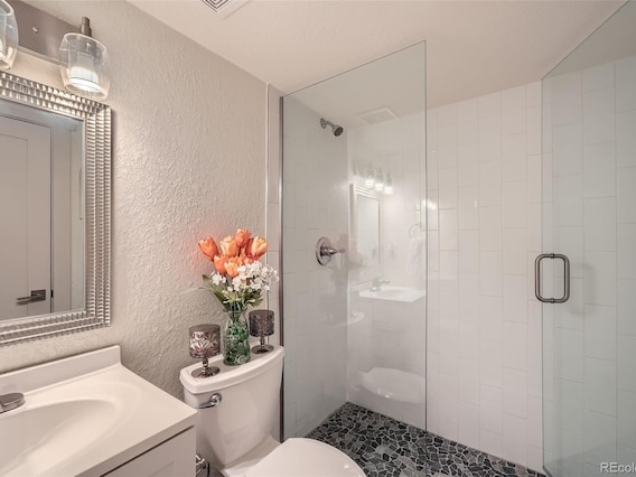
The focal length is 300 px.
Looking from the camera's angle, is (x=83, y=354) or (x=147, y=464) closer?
(x=147, y=464)

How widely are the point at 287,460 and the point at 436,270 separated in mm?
1485

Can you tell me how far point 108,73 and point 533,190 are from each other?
219 centimetres

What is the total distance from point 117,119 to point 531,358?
2.44m

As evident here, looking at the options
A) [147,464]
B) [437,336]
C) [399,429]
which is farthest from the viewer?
[437,336]

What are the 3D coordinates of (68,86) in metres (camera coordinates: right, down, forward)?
(-0.83, -0.51, 0.99)

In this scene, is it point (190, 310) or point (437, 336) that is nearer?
point (190, 310)

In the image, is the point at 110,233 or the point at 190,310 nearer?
the point at 110,233

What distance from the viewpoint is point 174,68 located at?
51.1 inches

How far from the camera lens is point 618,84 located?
1370 mm

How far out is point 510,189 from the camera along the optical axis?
1.87 metres

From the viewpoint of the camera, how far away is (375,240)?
1694 millimetres

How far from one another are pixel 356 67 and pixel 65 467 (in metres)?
1.85

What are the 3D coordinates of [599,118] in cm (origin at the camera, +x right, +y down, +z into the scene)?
(136, -58, 147)

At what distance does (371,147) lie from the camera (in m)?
1.65

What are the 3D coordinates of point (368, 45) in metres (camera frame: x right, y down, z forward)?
(0.24, -0.92, 1.42)

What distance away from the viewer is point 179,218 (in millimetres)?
1309

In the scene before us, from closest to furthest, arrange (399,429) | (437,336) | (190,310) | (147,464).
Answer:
1. (147,464)
2. (190,310)
3. (399,429)
4. (437,336)

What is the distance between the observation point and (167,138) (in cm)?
127

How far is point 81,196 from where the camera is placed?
1028 millimetres

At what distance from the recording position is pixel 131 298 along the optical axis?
3.77 feet

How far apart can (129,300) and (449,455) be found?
2.07m

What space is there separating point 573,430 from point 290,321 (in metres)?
1.63
